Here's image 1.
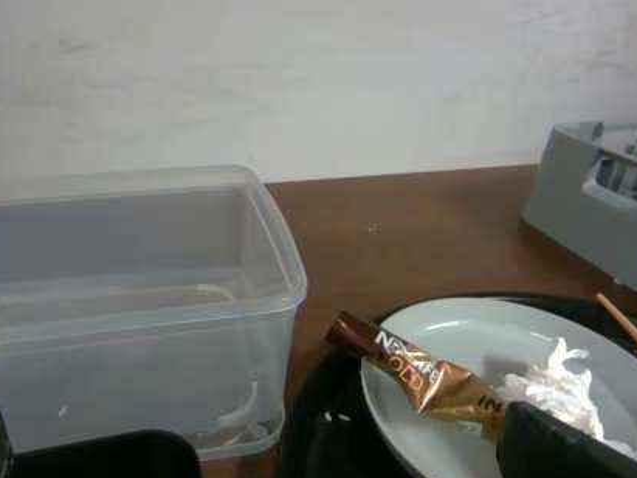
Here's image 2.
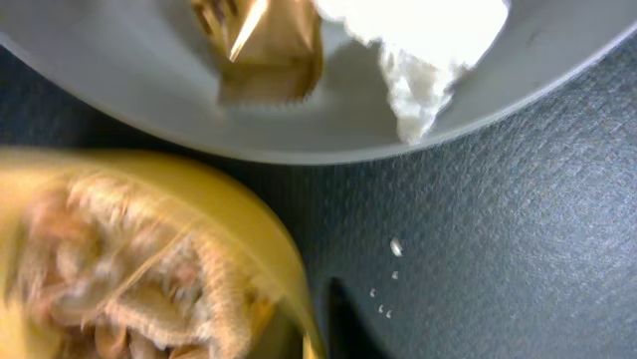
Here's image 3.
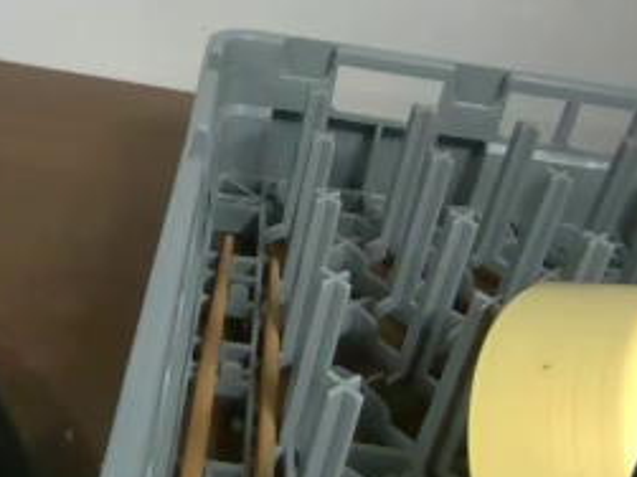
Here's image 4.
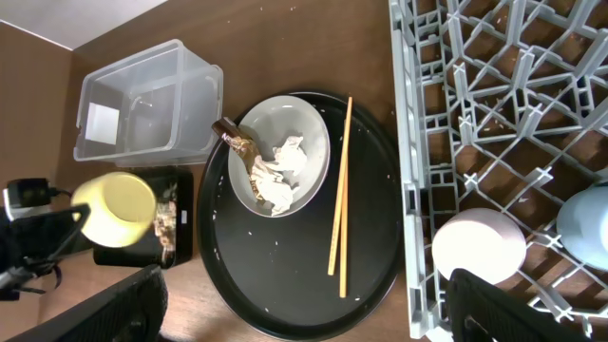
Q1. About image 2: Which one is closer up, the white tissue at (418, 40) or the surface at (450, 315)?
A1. the white tissue at (418, 40)

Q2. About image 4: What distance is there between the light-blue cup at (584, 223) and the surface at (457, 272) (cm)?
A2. 23.5 centimeters

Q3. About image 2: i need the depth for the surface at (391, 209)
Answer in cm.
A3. 10.7 centimeters

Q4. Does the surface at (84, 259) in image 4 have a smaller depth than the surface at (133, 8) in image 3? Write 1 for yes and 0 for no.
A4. 0

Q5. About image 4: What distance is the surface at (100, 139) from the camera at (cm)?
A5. 66.5 centimeters

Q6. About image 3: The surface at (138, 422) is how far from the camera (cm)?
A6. 19.4 centimeters

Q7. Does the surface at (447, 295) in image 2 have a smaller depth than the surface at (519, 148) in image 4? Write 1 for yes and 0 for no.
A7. 1

